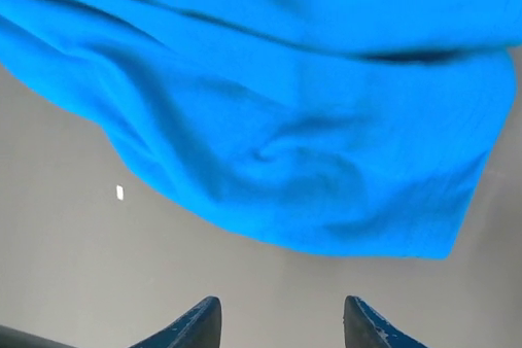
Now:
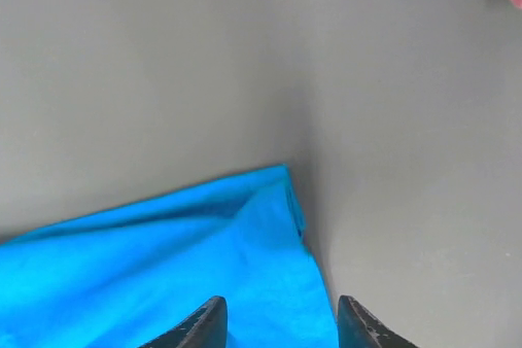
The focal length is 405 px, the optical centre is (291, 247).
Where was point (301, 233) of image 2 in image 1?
out of view
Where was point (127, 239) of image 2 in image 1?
out of view
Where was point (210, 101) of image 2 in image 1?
out of view
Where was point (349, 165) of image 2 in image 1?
out of view
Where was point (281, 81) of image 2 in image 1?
out of view
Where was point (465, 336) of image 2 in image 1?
out of view
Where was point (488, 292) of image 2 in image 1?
out of view
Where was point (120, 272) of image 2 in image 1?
out of view
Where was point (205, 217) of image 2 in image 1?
out of view
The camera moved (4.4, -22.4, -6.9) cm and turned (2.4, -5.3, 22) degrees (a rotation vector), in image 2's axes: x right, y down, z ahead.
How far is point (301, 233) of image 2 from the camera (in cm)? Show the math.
In image 1: out of view, so can't triangulate
Depth ≈ 20.7 cm
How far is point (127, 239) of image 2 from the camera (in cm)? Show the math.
In image 1: out of view, so can't triangulate
Depth ≈ 21.4 cm
